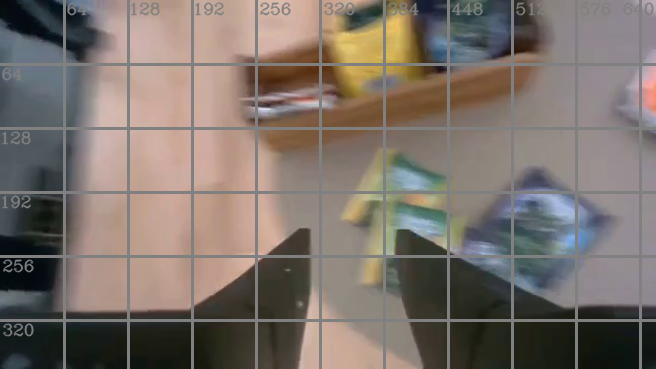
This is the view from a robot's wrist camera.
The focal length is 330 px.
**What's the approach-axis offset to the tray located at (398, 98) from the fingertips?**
20.2 cm

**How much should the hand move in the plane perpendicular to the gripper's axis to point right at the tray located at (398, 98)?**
right 5.3 cm, up 2.7 cm

